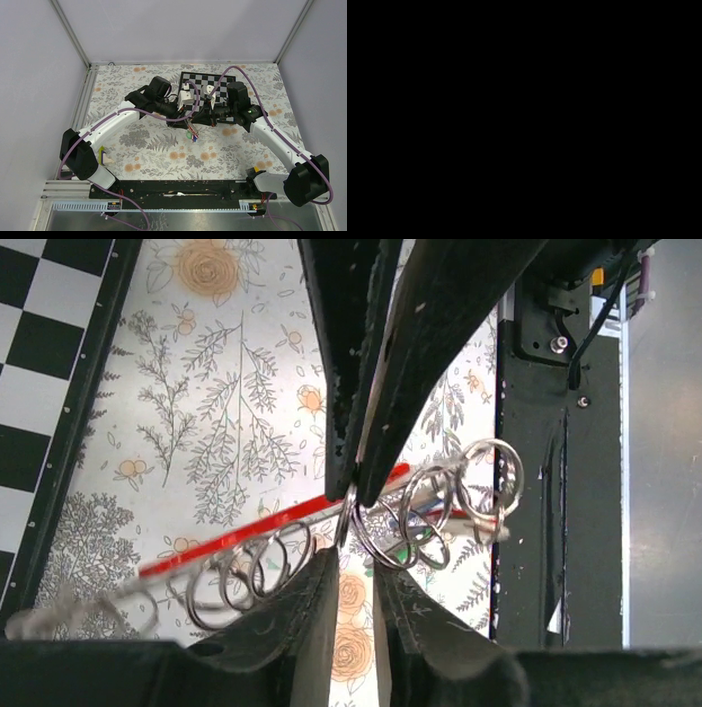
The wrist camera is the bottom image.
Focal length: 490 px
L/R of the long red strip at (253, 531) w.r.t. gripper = left
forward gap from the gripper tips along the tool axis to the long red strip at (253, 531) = 5 inches
